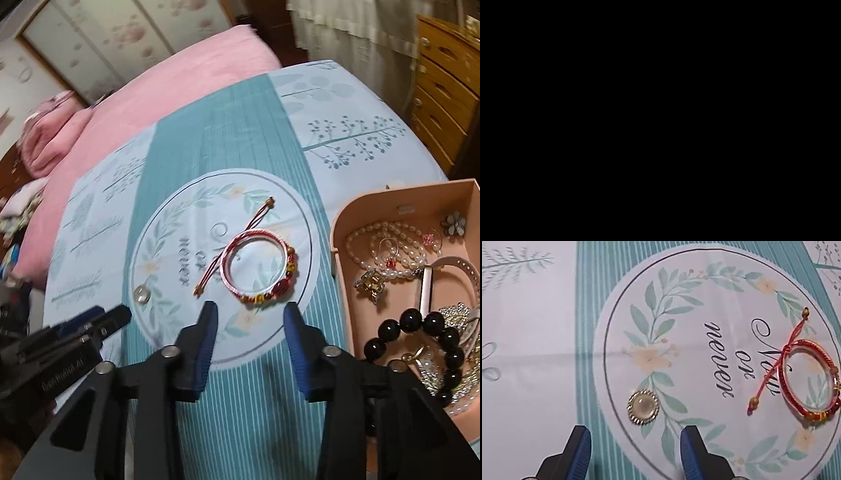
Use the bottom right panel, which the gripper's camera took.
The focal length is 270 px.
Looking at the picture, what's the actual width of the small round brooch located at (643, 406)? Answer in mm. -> 19 mm
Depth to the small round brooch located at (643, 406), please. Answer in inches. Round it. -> 6 in
